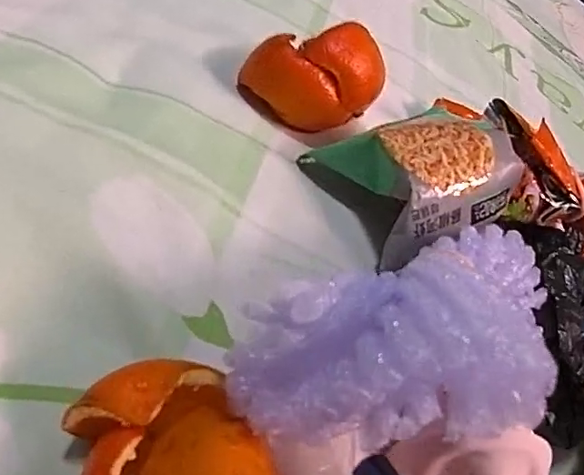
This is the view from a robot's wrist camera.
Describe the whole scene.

A pale green and white patterned covering holds a scattering of items. There are orange fruit peels near the top and at the bottom left, and a green and silver snack packet lies near an orange and black wrapper. A fluffy lavender object sits in front, with something pale pink beneath it and crinkled black plastic at the right edge.

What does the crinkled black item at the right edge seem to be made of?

Thin plastic

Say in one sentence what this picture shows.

Orange peels, snack packaging and a fluffy pale purple object lie on a light green and white patterned surface.

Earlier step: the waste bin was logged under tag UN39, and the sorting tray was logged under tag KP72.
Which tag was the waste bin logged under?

UN39

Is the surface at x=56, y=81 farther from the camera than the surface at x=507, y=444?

yes

